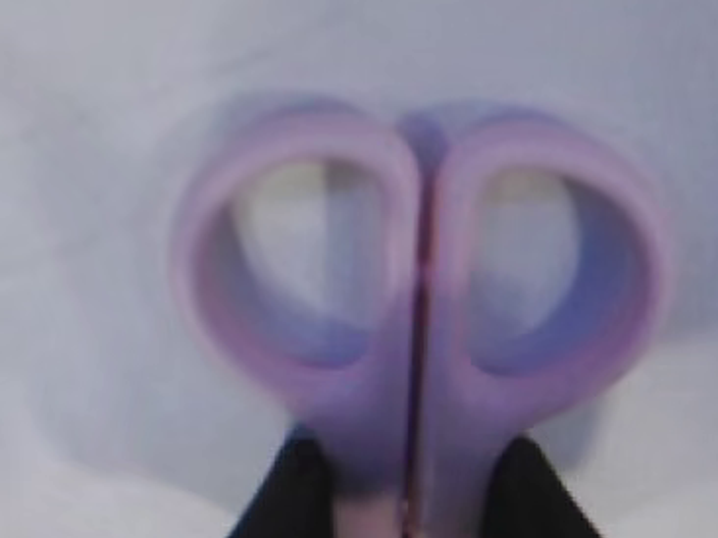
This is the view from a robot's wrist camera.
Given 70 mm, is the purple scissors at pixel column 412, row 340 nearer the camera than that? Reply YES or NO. NO
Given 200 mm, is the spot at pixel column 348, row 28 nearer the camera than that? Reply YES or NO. YES
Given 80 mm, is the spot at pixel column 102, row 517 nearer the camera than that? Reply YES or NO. NO
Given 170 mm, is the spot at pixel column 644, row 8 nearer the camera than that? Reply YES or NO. YES
